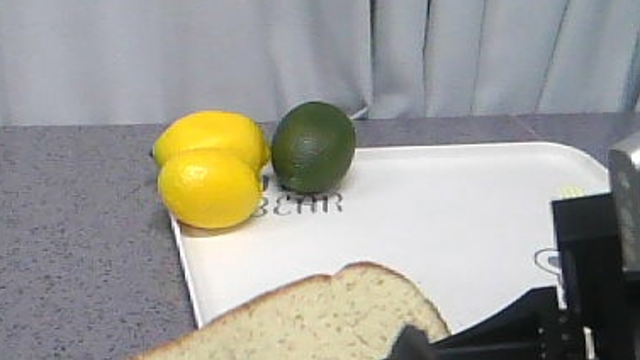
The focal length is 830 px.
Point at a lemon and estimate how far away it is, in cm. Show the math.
Location: (209, 187)
Endpoints: (158, 188), (260, 188)
Size in pixels = 260 - 158 = 102 px
Real size: about 7.4 cm
Distance = focal length * real size / size in pixels = 830 * 7.4 / 102 = 60.2 cm
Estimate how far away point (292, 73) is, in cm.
78.3
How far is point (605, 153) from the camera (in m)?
0.77
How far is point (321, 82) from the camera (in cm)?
79.2
